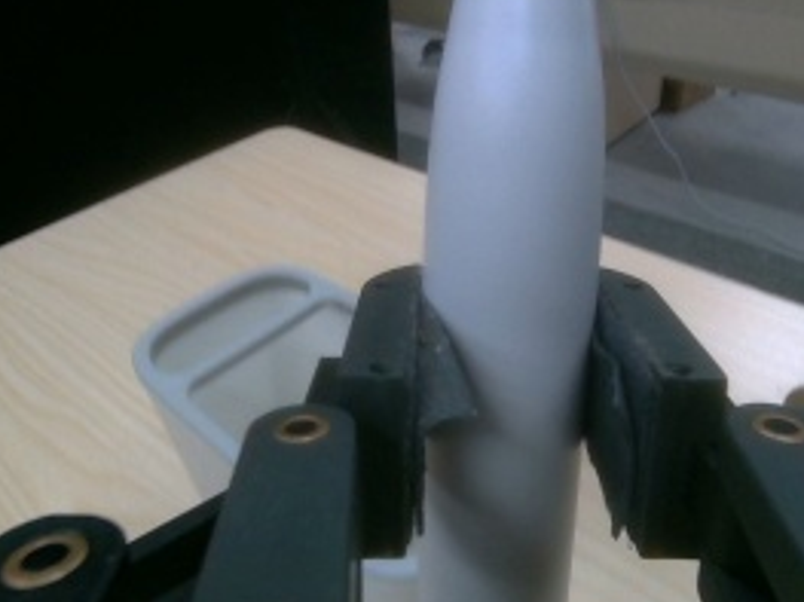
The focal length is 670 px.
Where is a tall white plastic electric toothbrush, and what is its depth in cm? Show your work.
Location: (512, 215)
Edge pixels: (423, 271), (597, 279)
Apparent size = √((597 − 423)² + (279 − 271)²) = 174 px
Actual size ≈ 2.4 cm
Depth = focal length × actual size ÷ apparent size = 670 × 2.4 ÷ 174 = 9.2 cm
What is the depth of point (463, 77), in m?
0.087
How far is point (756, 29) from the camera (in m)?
1.424
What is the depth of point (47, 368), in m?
0.398
